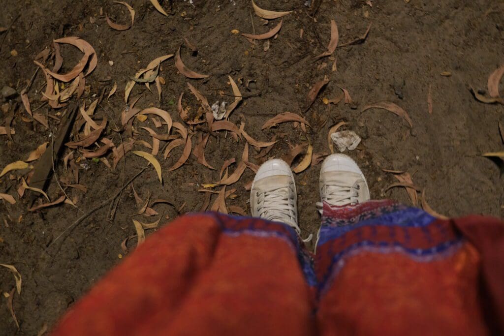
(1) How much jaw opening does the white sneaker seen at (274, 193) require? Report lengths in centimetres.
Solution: 9.8 centimetres
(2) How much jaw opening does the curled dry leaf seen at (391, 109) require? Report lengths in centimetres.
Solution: 2.0 centimetres
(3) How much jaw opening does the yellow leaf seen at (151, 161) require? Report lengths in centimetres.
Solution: 1.5 centimetres
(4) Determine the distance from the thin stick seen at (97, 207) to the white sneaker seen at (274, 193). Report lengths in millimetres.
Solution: 407 millimetres
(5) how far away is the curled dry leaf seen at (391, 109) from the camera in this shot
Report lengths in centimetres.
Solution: 83.2 centimetres
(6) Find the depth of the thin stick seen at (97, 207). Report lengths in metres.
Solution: 0.869 metres
